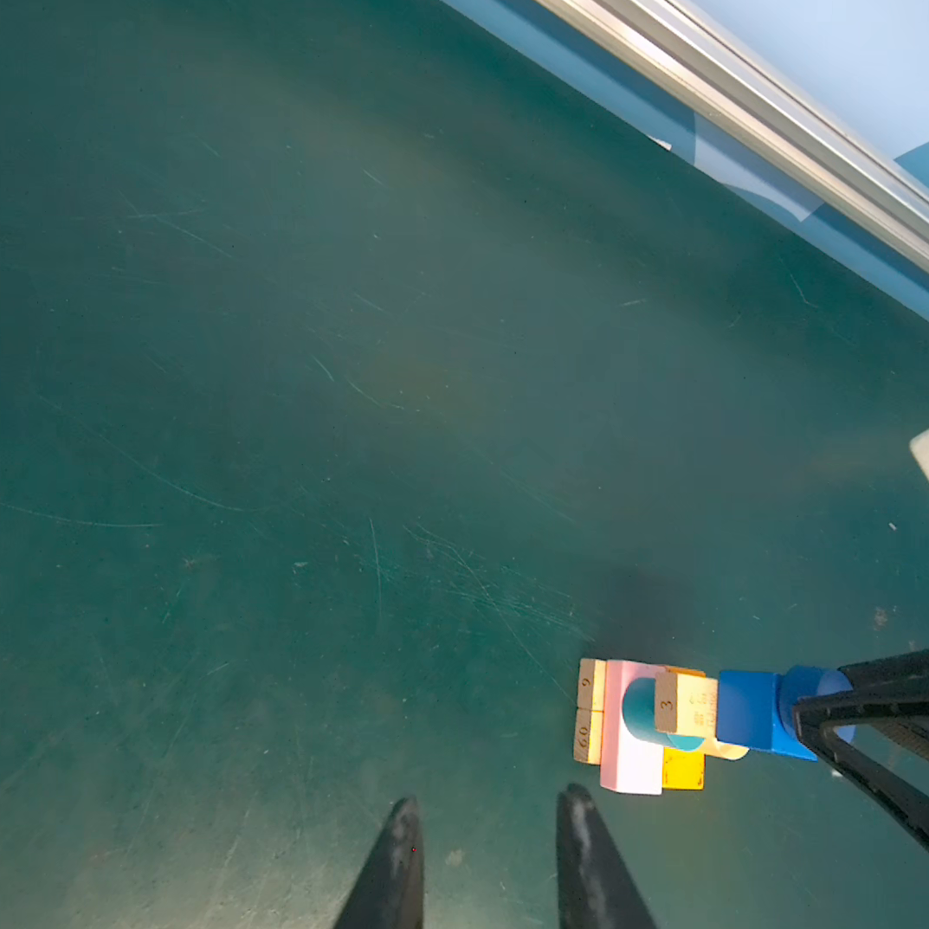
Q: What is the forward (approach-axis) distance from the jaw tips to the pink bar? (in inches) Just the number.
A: 5
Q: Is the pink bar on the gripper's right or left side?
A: right
